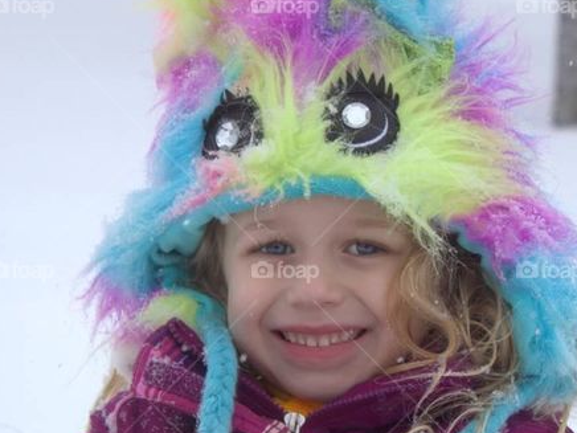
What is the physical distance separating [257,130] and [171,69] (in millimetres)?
278

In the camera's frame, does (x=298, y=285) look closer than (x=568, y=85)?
Yes

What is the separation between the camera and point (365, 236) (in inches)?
80.4

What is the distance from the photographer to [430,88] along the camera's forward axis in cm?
211

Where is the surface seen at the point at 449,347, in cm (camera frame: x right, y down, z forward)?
(27, 22, 205)

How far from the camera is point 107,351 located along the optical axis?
257 cm

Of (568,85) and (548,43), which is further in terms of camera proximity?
(548,43)

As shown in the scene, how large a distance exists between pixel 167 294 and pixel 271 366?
29 cm

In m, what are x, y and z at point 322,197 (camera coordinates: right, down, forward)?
(0.06, -0.03, 2.03)

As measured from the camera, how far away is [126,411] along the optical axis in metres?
2.18

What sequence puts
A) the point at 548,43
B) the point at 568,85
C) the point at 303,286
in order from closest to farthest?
the point at 303,286 < the point at 568,85 < the point at 548,43

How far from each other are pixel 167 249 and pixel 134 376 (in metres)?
0.25

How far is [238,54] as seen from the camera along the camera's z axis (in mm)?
2096

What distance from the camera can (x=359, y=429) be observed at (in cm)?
205

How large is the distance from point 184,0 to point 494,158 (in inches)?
23.9

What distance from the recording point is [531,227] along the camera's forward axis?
2029mm

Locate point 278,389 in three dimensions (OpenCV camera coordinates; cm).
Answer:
(-2, 31, 219)

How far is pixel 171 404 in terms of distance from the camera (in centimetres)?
211

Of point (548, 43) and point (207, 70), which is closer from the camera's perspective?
point (207, 70)

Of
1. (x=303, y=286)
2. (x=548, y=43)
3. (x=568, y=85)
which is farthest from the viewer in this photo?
(x=548, y=43)

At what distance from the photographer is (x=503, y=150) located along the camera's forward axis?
211 cm

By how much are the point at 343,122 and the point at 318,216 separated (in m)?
0.16

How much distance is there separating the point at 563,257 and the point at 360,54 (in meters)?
0.48
